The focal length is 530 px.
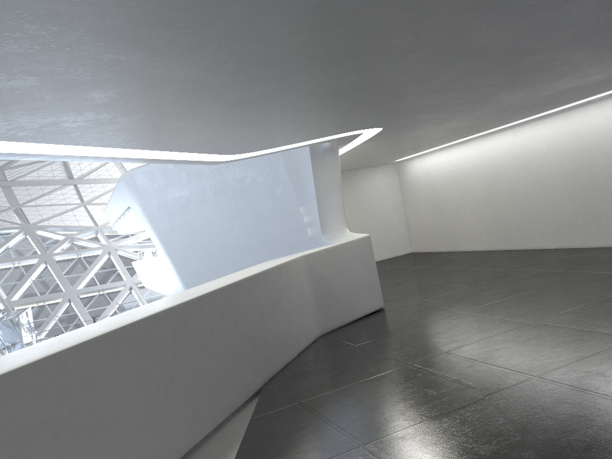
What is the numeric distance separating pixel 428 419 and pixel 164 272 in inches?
801

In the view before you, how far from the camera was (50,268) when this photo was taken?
149ft

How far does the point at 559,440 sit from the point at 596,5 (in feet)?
14.0

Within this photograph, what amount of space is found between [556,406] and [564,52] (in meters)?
4.67

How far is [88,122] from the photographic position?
5.36 metres

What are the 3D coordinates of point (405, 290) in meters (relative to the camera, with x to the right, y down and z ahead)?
(2.58, 1.59, 13.76)

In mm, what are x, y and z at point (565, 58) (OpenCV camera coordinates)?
(3717, -2451, 7587)

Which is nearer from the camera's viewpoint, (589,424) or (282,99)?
(589,424)

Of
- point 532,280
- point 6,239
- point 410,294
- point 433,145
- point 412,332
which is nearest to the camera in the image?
point 412,332

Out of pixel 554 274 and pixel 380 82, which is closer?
pixel 380 82

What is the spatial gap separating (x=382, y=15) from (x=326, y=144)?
25.6ft

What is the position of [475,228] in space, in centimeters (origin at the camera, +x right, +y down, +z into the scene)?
(596, -5, 1863)

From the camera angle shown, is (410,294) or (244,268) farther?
(244,268)

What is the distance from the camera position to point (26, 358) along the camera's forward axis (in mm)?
4730

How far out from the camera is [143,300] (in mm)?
46268

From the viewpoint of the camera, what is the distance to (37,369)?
456cm

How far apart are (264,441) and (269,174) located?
38.3 ft

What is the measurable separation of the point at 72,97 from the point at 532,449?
503 centimetres

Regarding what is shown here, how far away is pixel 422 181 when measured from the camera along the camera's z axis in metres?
20.9

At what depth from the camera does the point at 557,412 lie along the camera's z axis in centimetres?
528

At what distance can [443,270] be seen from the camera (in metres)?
15.9

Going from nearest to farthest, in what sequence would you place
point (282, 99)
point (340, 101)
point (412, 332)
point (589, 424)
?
point (589, 424) → point (282, 99) → point (340, 101) → point (412, 332)

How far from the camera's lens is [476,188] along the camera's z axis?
1822 cm
